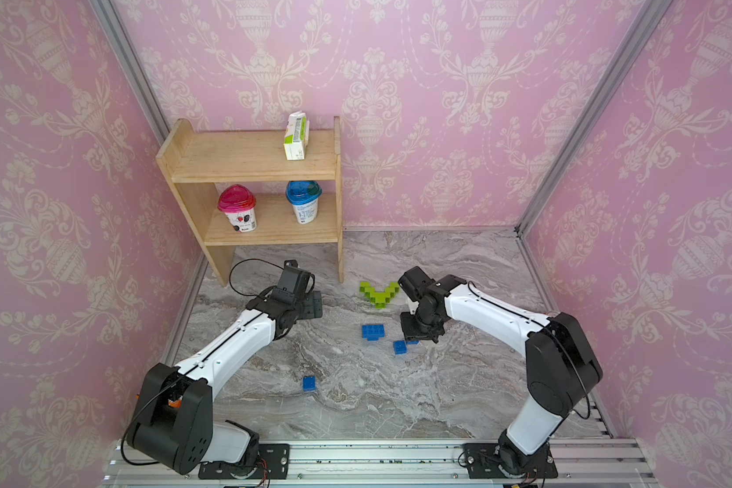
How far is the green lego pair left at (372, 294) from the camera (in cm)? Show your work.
Endpoints: (358, 286), (386, 303)
Physical size ≈ 10.0 cm
Size in the image = √((386 - 358)² + (303 - 286)²) = 33 px
Focal length ≈ 330 px
Depth = focal length · physical size / size in the image = 330 · 10.0 / 33 = 100.0 cm
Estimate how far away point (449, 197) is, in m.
1.149
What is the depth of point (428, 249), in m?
1.171
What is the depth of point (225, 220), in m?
0.880
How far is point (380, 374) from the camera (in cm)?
88.4
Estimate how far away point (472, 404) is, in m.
0.837
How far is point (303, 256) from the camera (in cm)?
115.1
